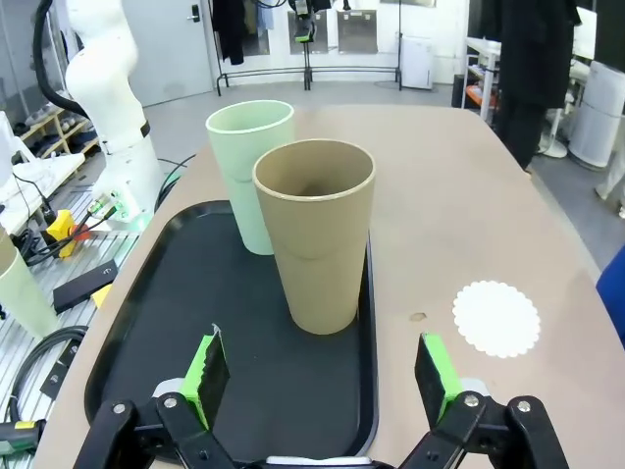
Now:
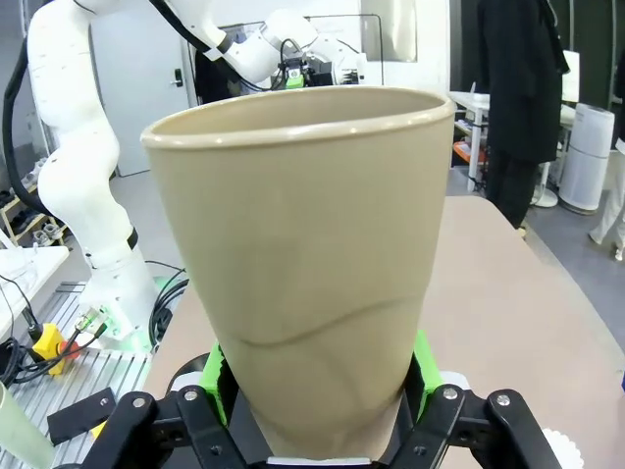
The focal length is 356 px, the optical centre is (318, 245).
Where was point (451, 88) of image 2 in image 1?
[468, 34]
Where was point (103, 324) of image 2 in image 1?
[113, 207]
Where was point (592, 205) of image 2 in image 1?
[601, 162]
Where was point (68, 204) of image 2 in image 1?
[90, 92]
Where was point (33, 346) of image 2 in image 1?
[47, 228]
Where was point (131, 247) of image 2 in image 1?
[144, 135]
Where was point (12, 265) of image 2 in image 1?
[31, 171]
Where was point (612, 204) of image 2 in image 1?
[620, 162]
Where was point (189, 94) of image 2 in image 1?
[206, 29]
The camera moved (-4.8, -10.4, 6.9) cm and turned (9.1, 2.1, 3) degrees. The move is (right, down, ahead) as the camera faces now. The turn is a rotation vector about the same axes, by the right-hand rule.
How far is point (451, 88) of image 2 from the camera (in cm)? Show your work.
In image 1: (468, 34)
Lens distortion: too large to triangulate
Estimated depth ≈ 358.5 cm
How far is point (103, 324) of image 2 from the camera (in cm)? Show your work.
In image 1: (113, 207)
Lens distortion: too large to triangulate
Estimated depth ≈ 59.6 cm
